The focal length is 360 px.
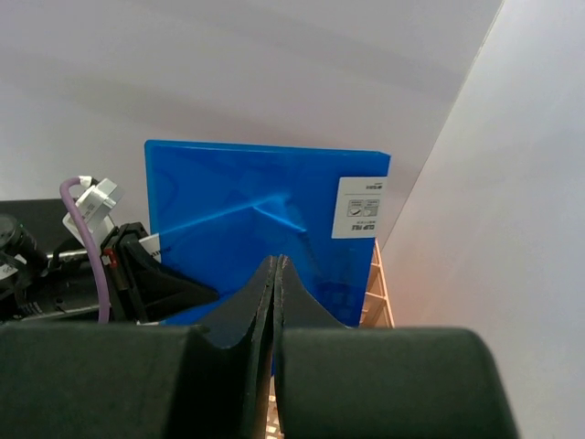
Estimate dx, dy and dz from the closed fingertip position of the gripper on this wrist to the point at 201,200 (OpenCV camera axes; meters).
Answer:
(-0.084, -0.041, 0.207)

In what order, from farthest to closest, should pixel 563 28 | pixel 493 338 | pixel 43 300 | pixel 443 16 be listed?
1. pixel 443 16
2. pixel 563 28
3. pixel 493 338
4. pixel 43 300

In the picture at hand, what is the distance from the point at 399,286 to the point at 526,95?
0.378 m

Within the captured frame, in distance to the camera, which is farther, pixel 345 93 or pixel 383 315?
pixel 345 93

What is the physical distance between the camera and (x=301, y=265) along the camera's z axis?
1.322 feet

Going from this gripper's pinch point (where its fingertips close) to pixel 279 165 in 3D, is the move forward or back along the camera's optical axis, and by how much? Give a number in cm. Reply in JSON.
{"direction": "forward", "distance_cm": 20.0}

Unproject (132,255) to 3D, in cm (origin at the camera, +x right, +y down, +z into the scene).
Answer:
(-15.9, 3.0, 35.5)

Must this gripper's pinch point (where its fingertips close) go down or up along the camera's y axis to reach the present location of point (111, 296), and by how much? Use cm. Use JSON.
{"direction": "down", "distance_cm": 5.5}

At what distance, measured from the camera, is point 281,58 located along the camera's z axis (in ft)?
2.086

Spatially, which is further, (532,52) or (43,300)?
(532,52)

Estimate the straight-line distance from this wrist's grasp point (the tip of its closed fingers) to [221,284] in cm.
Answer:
27.0

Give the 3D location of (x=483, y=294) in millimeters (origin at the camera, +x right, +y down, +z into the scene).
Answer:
(250, 90, 464)

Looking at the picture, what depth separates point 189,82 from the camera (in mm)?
652

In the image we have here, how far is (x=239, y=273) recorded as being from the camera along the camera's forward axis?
1.313ft

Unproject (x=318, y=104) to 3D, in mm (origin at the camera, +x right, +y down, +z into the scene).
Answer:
(49, -226, 673)

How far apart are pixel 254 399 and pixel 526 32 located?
0.657 m

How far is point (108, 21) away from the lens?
60.6 cm

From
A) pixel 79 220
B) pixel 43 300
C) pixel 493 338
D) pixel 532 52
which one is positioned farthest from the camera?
pixel 532 52

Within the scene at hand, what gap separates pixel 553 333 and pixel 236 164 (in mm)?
356

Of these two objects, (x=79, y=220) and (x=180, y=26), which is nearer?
(x=79, y=220)

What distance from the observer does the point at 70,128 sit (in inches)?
26.94

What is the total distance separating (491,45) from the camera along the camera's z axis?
0.600 meters

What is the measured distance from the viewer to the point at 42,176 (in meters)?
0.728

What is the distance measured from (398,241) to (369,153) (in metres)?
0.437

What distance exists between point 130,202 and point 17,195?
0.235 m

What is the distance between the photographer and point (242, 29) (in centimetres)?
61.4

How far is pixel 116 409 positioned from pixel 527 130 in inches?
22.17
